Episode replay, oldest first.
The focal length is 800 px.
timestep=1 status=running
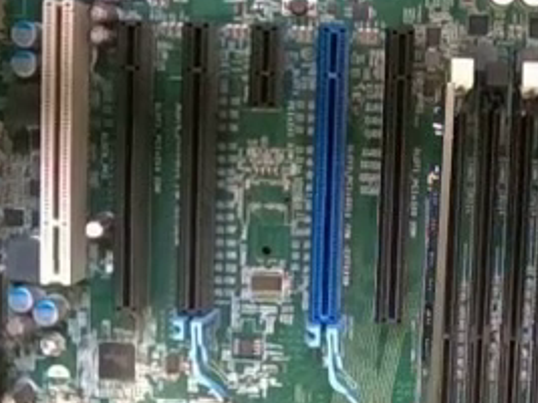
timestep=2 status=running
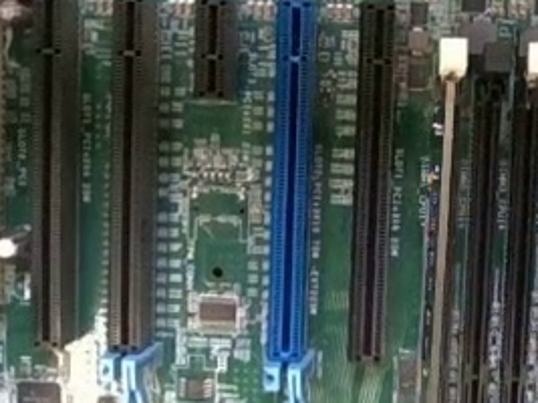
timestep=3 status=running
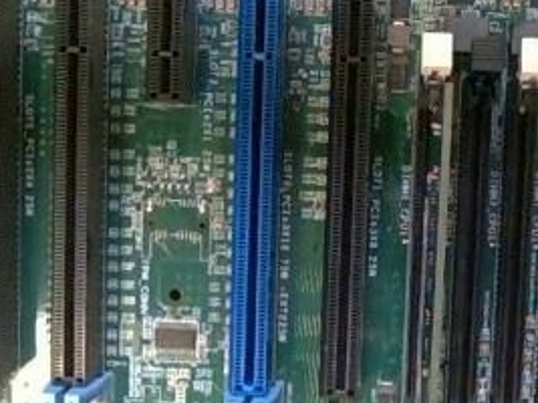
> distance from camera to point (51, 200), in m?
0.190 meters
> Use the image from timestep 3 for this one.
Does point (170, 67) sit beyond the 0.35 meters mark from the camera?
no
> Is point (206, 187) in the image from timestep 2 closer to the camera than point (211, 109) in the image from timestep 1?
yes
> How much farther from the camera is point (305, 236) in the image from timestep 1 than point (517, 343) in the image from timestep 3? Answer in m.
0.074 meters
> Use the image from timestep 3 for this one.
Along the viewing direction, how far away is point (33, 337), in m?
0.193 meters
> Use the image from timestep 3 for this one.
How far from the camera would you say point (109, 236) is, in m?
0.190 meters
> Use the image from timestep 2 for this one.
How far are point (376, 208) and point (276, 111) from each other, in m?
0.034 meters
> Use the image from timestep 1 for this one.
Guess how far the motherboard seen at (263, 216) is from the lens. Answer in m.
0.251 meters
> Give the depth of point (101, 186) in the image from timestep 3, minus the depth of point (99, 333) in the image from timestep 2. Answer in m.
-0.031 meters
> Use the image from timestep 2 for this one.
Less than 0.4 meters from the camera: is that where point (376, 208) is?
yes
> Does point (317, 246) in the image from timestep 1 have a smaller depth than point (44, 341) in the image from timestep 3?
no
